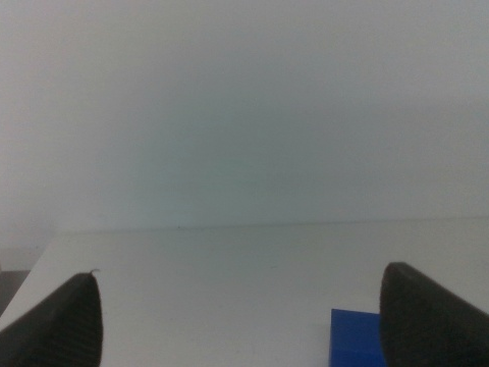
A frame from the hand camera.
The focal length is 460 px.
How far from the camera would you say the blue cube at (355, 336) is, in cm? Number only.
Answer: 35.3
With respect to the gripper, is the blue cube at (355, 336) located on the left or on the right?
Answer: right
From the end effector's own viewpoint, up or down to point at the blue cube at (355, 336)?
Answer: down
